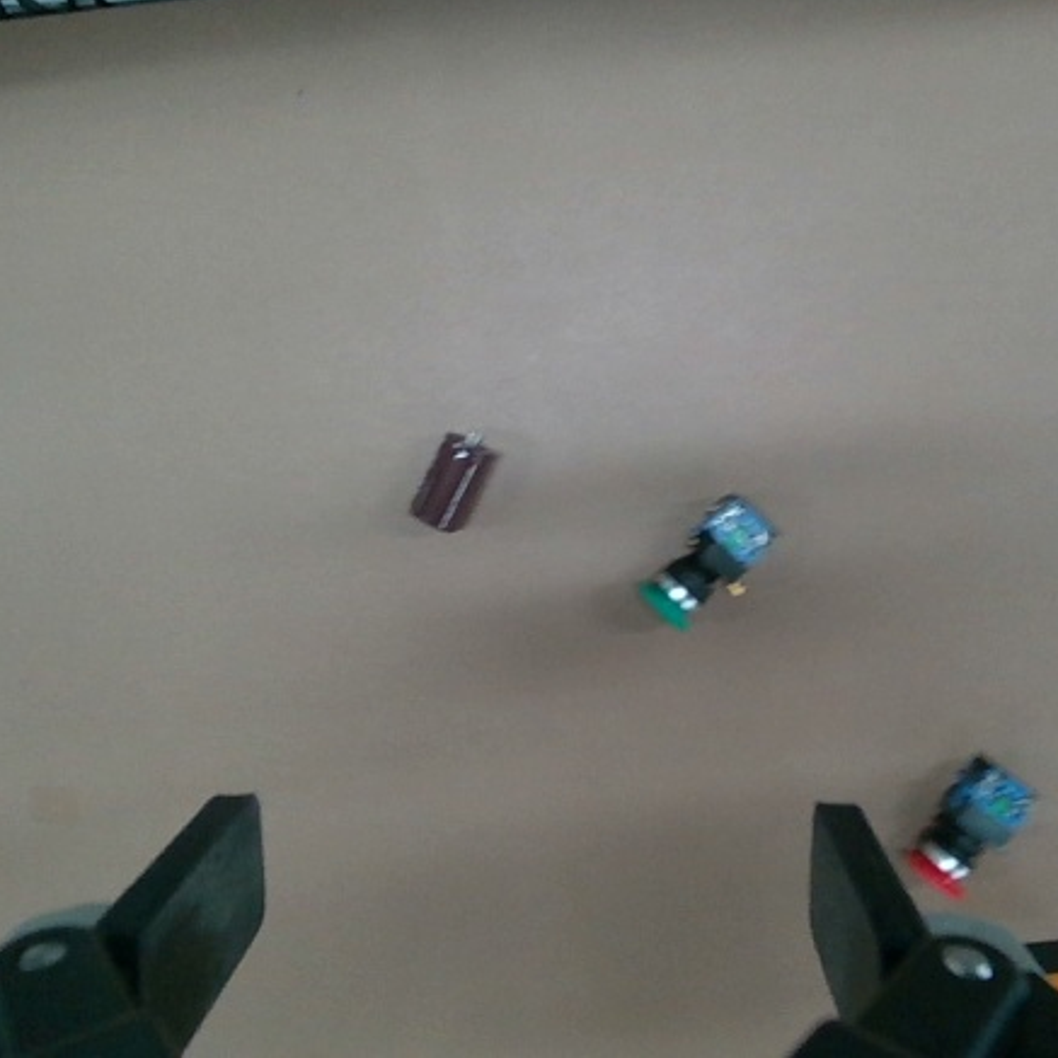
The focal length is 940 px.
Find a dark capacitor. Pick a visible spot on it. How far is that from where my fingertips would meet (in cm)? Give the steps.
Where the fingertips would meet: pixel (544, 821), depth ≈ 16.4 cm
Dark capacitor: pixel (446, 499), depth ≈ 52.4 cm
Forward = object depth - fingertip depth = 52.4 - 16.4 = 36.0 cm
Right of the fingertips ≈ -7.8 cm
Down from the fingertips ≈ -4.9 cm
Total distance = √(forward² + right² + down²) = √(36.0² + (-7.8)² + (-4.9)²) = 37.2 cm
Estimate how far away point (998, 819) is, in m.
0.535
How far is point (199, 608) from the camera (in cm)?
55.7
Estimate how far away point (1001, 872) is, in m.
0.570
